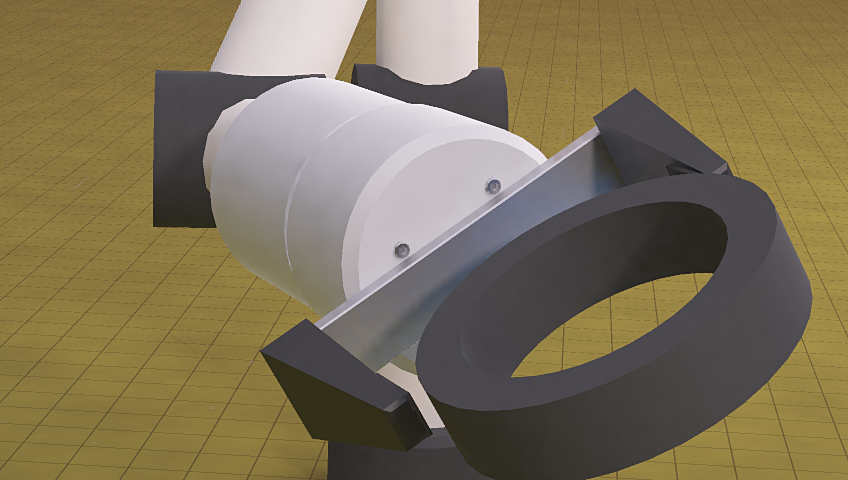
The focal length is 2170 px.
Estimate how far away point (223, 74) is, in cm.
81.1
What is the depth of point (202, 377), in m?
1.145
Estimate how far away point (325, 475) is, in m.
0.993
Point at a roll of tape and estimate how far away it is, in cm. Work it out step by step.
Position in the image: (639, 377)
Edge pixels: (440, 418), (791, 242)
Apparent size = sqrt((791 - 440)**2 + (418 - 242)**2) = 393 px
Physical size ~ 10.0 cm
Distance from the camera = focal length * physical size / apparent size = 2170 * 10.0 / 393 = 55.2 cm
